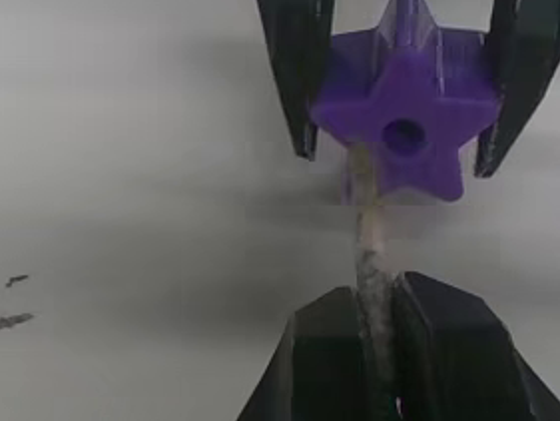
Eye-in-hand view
Looking through the camera, the point at 174,280 is about 14.3 cm away.
Taking depth into account, the point at 449,334 and the point at 174,280 are 7.5 cm apart.
A string stretched from the point at 80,174 to the point at 192,146 would measure 2.4 cm.
The depth of the point at 397,184 is 14.7 cm.
Of the point at 192,146 and the point at 439,34, the one in front from the camera's view is the point at 439,34.
The point at 94,248 has a depth from the camera of 14.9 cm.
Between the point at 449,334 and the point at 80,174, the object deeper in the scene is the point at 80,174.
